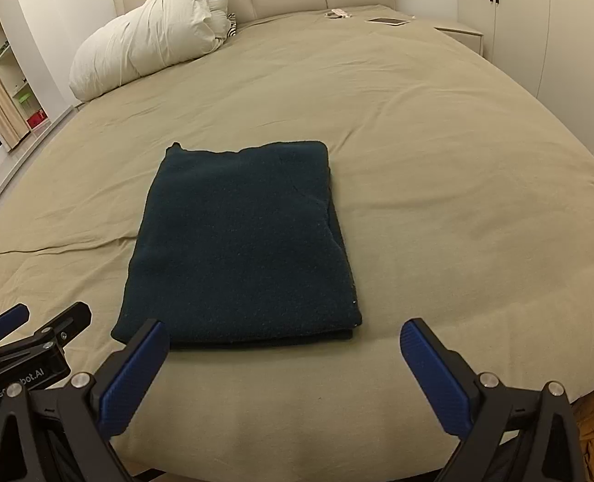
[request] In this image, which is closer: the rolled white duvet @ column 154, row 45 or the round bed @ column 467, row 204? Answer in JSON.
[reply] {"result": "round bed"}
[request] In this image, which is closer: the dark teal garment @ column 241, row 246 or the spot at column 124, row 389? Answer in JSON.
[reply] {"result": "spot at column 124, row 389"}
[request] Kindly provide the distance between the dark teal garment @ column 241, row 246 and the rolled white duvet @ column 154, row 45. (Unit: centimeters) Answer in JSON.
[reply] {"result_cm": 116.2}
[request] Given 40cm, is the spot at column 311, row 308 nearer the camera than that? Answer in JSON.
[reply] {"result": true}
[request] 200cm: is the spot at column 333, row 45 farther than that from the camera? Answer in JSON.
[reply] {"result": false}
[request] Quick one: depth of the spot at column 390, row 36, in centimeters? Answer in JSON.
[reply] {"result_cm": 73.6}
